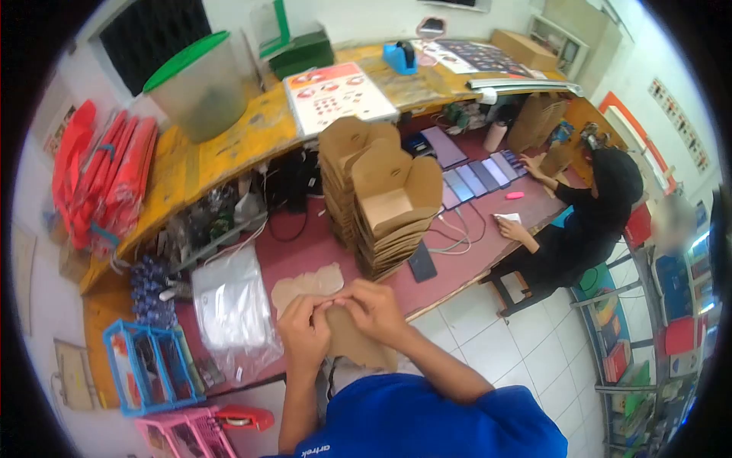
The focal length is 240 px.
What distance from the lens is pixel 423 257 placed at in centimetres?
77.1

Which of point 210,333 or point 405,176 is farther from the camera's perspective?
point 210,333

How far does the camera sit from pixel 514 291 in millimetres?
1172

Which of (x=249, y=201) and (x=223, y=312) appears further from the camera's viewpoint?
(x=249, y=201)

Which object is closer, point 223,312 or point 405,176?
point 405,176

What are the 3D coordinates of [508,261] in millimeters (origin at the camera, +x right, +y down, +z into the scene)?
(797, 119, 1181)

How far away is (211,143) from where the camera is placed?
456mm

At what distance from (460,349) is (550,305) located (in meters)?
0.817

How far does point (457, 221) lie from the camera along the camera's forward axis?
0.821 metres

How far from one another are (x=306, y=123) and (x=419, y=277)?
56.4cm

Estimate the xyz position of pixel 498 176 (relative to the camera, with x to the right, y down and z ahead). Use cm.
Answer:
(56.0, -28.3, 88.7)

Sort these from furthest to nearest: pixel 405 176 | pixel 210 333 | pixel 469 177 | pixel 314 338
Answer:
pixel 469 177 → pixel 210 333 → pixel 405 176 → pixel 314 338

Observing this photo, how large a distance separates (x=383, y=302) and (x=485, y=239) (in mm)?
631

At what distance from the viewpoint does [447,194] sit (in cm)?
85.5

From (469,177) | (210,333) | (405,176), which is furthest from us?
(469,177)

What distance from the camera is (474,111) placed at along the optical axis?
3.076ft

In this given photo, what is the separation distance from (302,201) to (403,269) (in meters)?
0.434

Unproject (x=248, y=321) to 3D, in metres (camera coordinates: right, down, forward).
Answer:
(-0.398, 0.262, 0.660)

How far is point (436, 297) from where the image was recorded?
0.726 meters

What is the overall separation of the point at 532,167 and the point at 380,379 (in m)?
1.106

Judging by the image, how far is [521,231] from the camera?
771 mm

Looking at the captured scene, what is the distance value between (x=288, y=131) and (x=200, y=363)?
0.837m

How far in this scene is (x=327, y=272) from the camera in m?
0.753
